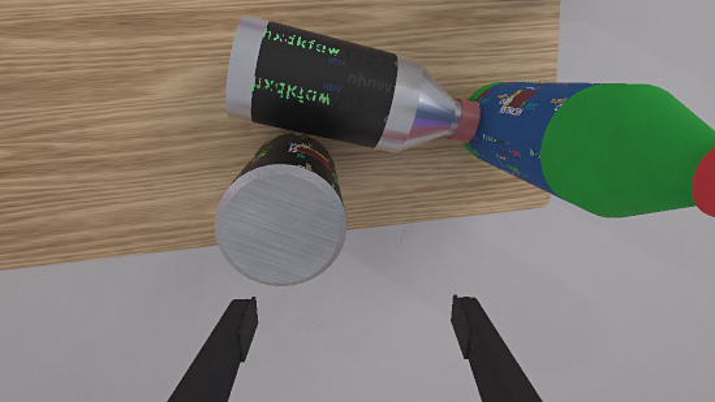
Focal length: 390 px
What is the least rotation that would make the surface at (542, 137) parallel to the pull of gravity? 0°.
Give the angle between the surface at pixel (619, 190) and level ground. 64°.
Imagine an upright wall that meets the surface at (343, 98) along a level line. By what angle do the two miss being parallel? 85°.
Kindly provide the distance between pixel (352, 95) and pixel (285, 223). 3.6 inches.
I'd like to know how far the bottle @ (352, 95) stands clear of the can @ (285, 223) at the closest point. 0.2 inches.
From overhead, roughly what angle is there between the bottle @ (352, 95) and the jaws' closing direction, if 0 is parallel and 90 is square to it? 13°.
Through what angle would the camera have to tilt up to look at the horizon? 71°.
